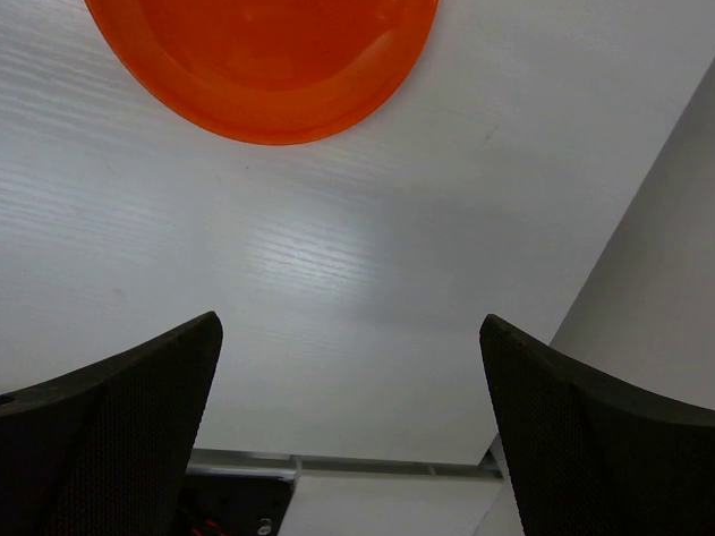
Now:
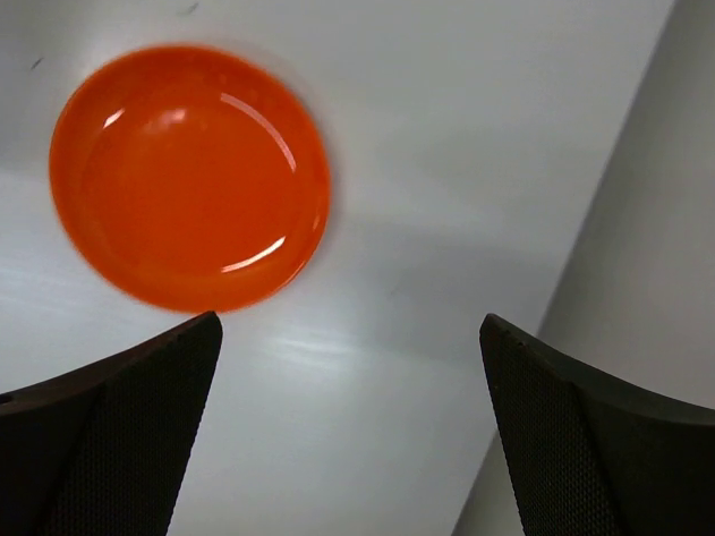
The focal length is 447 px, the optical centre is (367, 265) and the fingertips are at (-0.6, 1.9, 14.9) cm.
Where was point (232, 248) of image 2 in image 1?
[288, 69]
